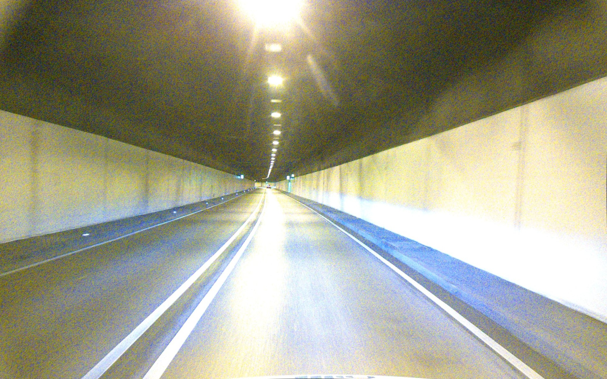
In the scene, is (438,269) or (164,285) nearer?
(164,285)

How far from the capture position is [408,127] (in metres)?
15.0

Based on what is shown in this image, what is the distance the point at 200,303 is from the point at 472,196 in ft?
18.5

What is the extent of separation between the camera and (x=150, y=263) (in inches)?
391

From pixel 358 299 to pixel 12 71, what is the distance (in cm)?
892

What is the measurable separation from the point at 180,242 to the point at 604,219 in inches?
406

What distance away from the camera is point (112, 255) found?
10.8 meters

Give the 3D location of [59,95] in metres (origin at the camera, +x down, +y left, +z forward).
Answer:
(-2.27, 6.51, 13.37)

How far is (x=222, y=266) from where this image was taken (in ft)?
31.6

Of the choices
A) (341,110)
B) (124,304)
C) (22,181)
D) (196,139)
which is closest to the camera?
(124,304)

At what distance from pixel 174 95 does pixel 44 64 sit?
28.1 ft

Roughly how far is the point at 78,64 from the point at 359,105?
11.9 m

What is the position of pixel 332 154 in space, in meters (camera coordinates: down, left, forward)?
(-2.16, -1.65, 35.75)

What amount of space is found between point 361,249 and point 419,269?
3.27m

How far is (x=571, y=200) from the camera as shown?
6392 mm

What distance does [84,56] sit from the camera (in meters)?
14.5

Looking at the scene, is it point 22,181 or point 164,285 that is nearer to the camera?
point 164,285

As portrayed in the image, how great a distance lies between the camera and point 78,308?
6.25 metres

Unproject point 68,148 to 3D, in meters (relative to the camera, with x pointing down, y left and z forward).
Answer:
(-1.00, 6.59, 14.00)

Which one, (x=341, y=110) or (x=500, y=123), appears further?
(x=341, y=110)

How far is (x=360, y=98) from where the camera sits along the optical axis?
20730 mm

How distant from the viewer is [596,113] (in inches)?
234

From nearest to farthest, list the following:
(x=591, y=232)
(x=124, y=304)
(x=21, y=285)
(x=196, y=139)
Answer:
(x=591, y=232) → (x=124, y=304) → (x=21, y=285) → (x=196, y=139)
